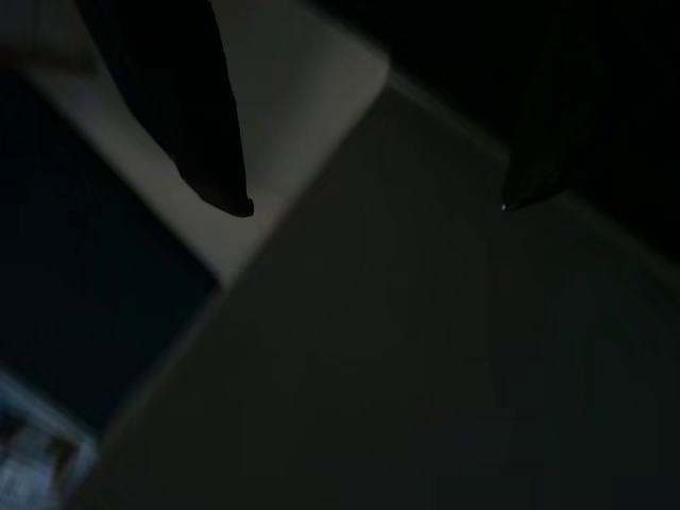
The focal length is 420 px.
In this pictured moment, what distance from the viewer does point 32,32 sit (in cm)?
84.9

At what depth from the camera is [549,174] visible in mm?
92

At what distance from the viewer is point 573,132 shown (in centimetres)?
8.1

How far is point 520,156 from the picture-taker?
0.322 feet
